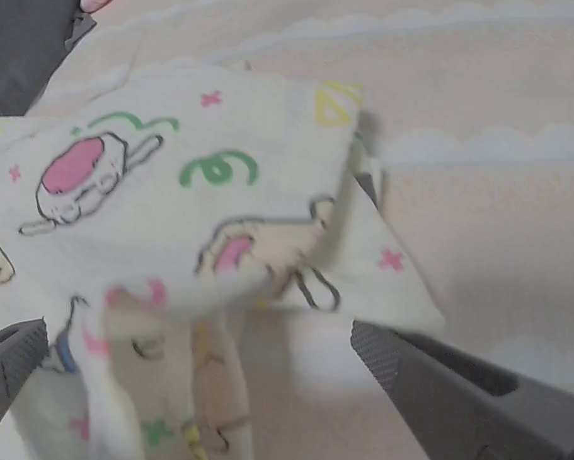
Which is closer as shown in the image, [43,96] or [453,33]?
[453,33]

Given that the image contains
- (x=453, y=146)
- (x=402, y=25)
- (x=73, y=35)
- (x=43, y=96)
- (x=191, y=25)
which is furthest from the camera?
(x=73, y=35)

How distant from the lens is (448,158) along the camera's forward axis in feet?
0.398

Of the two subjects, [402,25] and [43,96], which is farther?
[43,96]

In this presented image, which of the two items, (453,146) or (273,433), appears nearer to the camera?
(273,433)

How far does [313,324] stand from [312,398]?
0.024 metres

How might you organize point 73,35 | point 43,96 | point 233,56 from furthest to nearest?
point 73,35, point 43,96, point 233,56

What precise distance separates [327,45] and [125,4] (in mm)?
254

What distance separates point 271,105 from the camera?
10.0 cm

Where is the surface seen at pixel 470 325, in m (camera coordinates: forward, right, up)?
(0.101, 0.058, -0.031)

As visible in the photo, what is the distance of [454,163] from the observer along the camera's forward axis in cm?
12.0

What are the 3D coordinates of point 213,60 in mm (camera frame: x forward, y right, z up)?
(180, -42, 103)

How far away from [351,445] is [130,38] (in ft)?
0.978

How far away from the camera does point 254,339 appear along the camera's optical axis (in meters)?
0.114

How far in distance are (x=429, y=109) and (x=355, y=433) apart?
12.0cm

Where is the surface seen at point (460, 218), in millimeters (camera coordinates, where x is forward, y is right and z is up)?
(113, 60, 2)

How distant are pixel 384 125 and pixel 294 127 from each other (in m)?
0.055

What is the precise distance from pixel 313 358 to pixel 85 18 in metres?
0.389

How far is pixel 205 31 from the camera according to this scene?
0.193m

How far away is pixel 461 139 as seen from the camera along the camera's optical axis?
0.403 ft

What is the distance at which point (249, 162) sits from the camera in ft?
0.317

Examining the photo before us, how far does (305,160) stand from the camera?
0.093 m

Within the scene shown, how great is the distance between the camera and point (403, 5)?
154 mm
